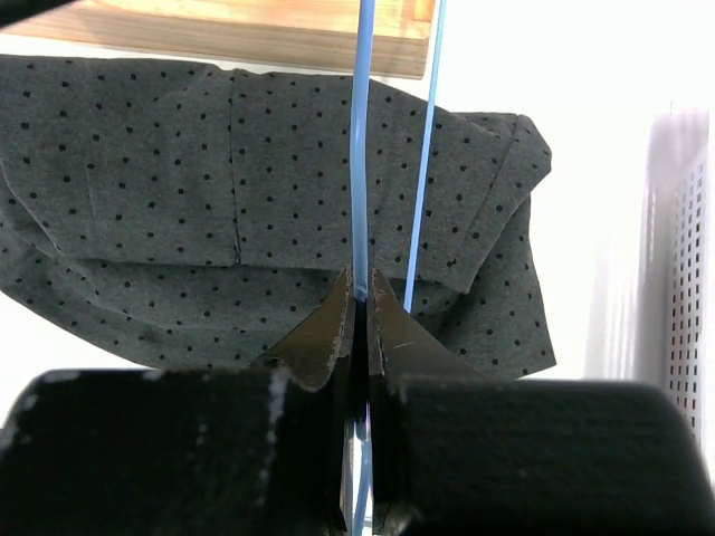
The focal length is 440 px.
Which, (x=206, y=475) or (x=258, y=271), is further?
(x=258, y=271)

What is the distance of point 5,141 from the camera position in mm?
291

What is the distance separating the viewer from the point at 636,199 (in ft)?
1.254

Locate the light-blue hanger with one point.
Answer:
(360, 168)

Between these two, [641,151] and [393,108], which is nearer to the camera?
[393,108]

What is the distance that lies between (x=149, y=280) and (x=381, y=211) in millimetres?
178

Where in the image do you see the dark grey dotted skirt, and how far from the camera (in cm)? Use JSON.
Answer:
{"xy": [168, 168], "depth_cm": 32.1}

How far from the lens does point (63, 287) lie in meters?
0.370

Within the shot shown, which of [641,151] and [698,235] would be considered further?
[641,151]

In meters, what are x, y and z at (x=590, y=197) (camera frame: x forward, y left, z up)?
(0.384, -0.197, 0.064)

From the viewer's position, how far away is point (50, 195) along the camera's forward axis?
0.299 meters

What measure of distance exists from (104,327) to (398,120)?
29.2 cm

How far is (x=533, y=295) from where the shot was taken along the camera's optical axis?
0.326 m

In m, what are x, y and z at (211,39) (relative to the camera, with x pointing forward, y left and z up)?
(0.410, 0.147, 0.218)

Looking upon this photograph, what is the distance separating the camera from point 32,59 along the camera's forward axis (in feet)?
0.995

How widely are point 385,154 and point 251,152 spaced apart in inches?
3.98

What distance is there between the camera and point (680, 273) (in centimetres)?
31.8

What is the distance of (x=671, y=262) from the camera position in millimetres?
342

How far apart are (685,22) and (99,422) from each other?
580mm
